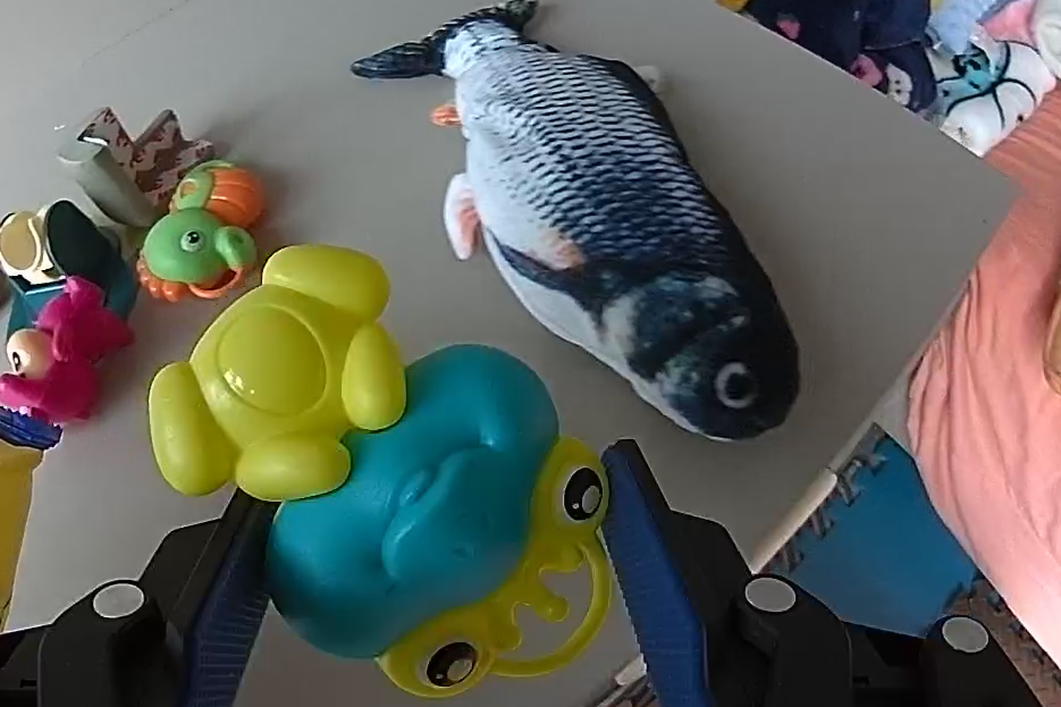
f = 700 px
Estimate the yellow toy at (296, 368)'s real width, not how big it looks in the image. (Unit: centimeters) 2.5 cm
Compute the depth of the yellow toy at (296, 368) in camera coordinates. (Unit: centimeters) 9.4 cm
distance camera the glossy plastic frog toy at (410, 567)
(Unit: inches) 3.5 in
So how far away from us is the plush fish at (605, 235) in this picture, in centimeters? 20.5 cm
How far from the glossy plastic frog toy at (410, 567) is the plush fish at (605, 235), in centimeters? 13.8 cm
